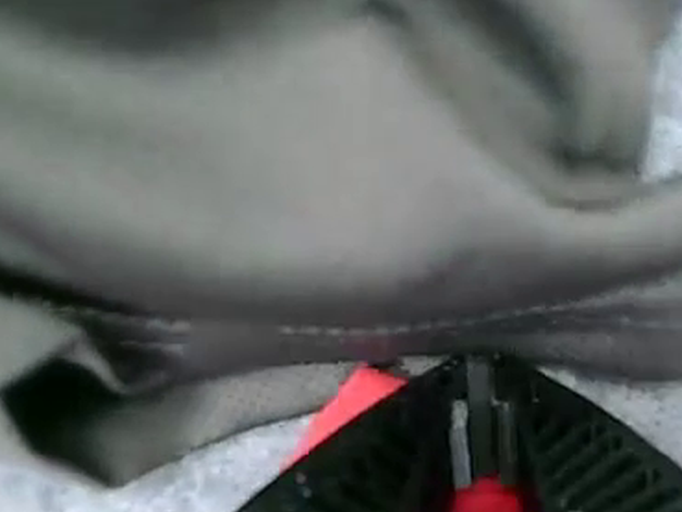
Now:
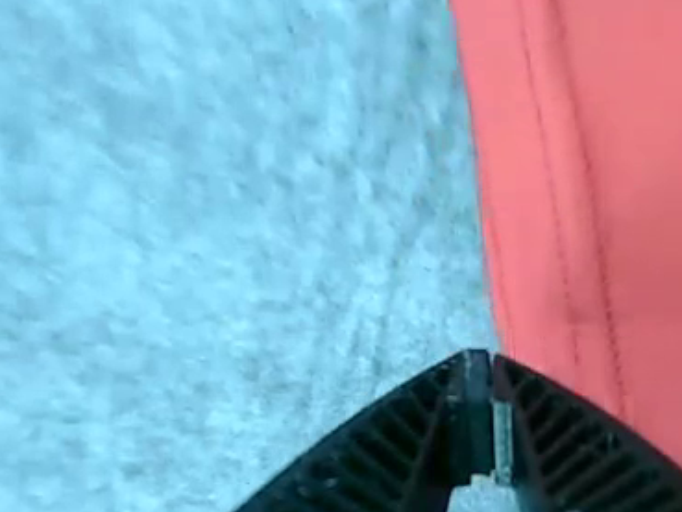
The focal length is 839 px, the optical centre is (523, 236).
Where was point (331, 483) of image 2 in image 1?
on the gripper
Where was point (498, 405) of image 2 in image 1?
on the gripper
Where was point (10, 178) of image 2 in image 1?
out of view
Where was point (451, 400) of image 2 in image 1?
on the gripper
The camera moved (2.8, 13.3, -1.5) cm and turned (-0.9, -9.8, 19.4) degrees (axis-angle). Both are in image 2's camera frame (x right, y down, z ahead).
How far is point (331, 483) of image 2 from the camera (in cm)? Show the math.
Same point in image 1: it moves with the camera, so can't triangulate
Estimated depth ≈ 9.6 cm
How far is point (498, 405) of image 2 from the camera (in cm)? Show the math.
Same point in image 1: it moves with the camera, so can't triangulate
Estimated depth ≈ 11.3 cm
